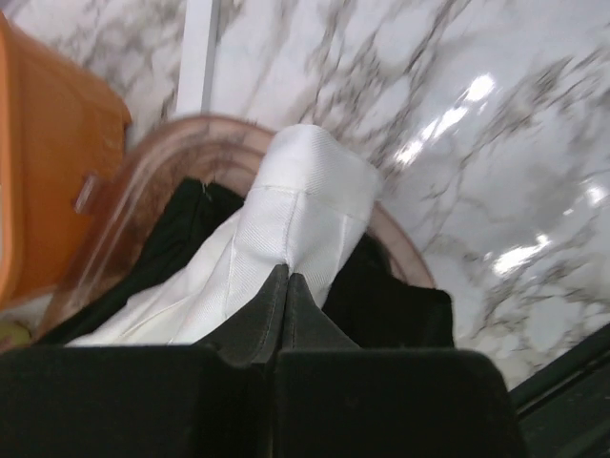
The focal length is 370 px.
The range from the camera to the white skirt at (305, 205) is 6.4 inches.
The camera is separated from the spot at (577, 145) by 13.4 inches.
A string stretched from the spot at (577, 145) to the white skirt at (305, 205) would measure 12.4 inches.
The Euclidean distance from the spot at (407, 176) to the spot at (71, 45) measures 17.2 inches.
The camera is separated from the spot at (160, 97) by 17.0 inches.
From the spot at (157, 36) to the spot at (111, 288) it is 11.5 inches.
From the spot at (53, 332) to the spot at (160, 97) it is 10.7 inches.
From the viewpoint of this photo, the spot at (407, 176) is 14.7 inches away.
